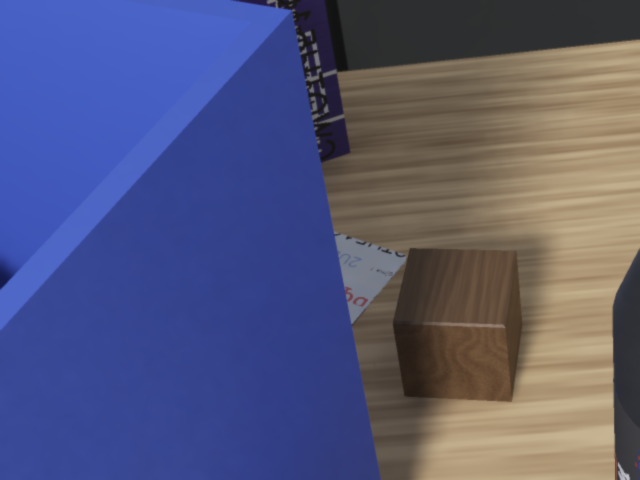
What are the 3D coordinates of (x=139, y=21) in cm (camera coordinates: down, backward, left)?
(-5.6, -36.2, 4.7)

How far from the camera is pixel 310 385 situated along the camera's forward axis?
1.310 feet

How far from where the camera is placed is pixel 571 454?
1.664 ft

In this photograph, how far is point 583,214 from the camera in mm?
604

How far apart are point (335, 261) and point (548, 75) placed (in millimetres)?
318

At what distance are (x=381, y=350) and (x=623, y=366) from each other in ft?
0.685

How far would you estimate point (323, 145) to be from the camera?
65.2cm

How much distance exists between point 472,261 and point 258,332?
0.182 m

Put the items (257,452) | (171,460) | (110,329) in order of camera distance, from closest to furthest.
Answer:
1. (110,329)
2. (171,460)
3. (257,452)

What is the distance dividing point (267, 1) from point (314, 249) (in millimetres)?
238

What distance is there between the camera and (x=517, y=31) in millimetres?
2084

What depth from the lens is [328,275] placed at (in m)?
0.394

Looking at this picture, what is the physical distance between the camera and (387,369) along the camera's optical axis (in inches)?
21.75

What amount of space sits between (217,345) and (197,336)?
1.1cm

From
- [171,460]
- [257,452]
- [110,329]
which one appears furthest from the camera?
[257,452]

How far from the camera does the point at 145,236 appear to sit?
0.309m

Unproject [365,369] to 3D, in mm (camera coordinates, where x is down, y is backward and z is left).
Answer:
(51, -554, -18)

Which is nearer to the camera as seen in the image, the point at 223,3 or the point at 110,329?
the point at 110,329

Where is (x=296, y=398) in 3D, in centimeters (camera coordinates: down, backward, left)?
(4.4, -39.3, 0.7)

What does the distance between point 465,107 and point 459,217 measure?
0.081 m

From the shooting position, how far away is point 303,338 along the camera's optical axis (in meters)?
0.389

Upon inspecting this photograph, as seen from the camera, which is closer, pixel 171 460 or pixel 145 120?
pixel 171 460

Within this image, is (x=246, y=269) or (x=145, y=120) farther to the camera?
(x=145, y=120)
